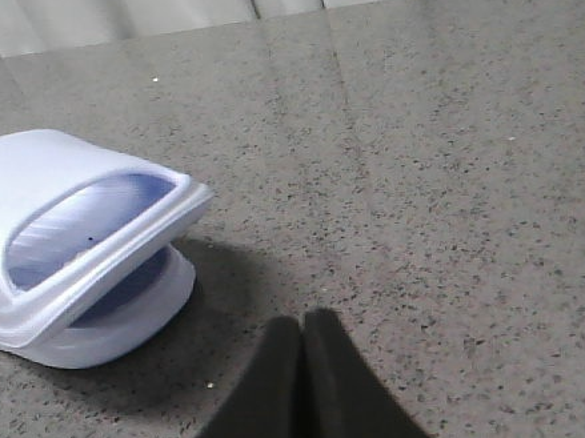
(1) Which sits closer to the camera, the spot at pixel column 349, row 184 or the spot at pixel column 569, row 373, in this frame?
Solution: The spot at pixel column 569, row 373.
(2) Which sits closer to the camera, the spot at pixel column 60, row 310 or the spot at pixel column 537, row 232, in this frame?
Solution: The spot at pixel column 60, row 310.
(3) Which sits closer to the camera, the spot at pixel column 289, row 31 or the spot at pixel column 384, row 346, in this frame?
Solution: The spot at pixel column 384, row 346.
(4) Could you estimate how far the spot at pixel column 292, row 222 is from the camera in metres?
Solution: 0.349 m.
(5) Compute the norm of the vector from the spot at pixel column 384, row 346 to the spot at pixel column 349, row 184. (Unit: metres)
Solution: 0.124 m.
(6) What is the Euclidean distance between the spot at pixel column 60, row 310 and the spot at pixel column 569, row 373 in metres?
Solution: 0.171 m.
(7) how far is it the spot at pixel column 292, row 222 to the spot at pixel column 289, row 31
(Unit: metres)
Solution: 0.309 m.
